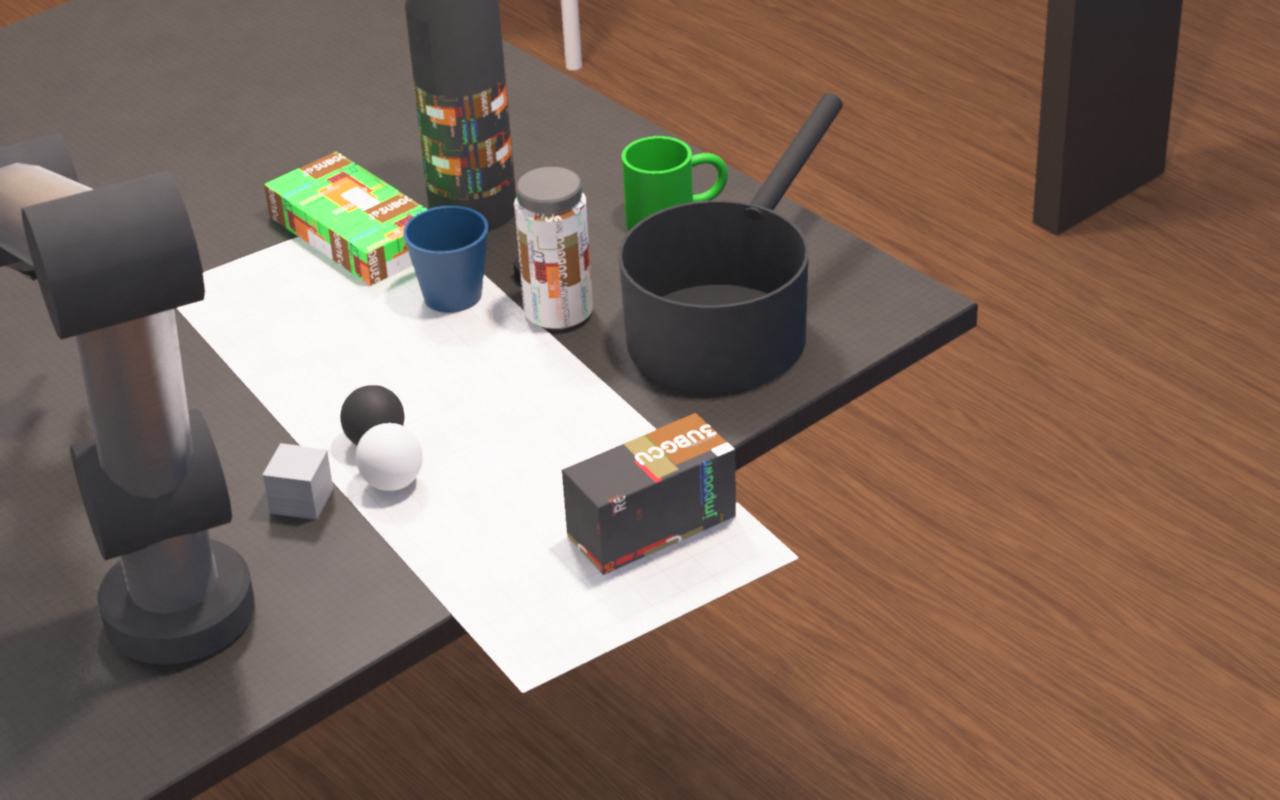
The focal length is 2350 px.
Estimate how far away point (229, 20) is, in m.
2.682
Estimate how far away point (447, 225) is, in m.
2.219
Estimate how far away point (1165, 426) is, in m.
3.233
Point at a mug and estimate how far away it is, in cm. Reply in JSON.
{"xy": [663, 176], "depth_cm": 224.3}
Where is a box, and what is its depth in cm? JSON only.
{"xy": [649, 493], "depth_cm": 188.4}
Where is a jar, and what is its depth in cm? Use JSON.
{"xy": [553, 247], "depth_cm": 211.4}
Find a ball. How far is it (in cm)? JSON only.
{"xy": [369, 411], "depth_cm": 201.0}
